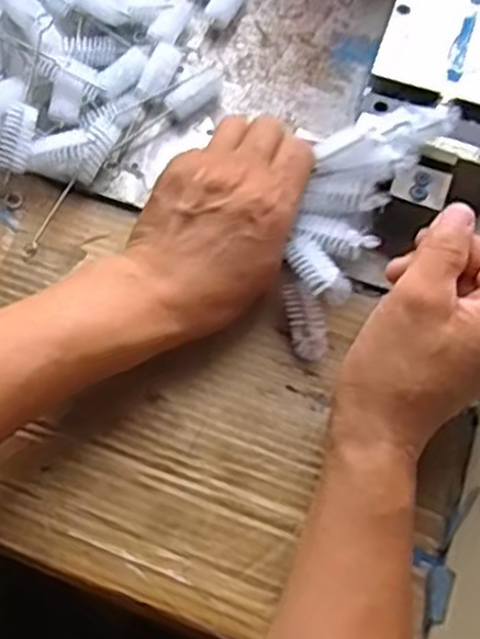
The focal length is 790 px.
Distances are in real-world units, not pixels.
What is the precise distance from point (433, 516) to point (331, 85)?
28.3 centimetres

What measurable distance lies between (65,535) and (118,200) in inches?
8.07

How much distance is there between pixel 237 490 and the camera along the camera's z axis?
43.8 cm

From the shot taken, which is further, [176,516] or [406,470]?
[176,516]

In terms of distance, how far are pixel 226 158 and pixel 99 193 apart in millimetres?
100

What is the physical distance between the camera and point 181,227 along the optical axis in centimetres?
42.7

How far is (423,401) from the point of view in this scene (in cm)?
38.9

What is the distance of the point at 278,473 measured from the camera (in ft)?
1.450

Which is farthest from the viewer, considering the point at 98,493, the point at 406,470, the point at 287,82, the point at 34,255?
the point at 287,82

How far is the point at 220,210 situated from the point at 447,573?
0.733 ft

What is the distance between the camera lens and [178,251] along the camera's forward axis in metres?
0.424

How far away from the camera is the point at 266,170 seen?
0.436 metres

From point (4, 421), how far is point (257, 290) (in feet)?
0.515

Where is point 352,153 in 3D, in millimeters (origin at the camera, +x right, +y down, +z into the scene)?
(62, -94, 450)

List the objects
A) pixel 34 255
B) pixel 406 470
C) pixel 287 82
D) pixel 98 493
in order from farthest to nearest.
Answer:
pixel 287 82 → pixel 34 255 → pixel 98 493 → pixel 406 470

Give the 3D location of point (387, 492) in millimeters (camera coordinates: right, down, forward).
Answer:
(68, 80, 381)

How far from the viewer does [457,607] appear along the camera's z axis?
419mm

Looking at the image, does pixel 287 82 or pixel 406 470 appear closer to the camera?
pixel 406 470

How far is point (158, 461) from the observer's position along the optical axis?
0.438 meters

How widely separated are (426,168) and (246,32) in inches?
6.81

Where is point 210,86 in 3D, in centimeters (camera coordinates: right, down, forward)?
(-2.0, -15.5, 51.8)

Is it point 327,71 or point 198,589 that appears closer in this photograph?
point 198,589

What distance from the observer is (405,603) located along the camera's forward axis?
0.380 metres
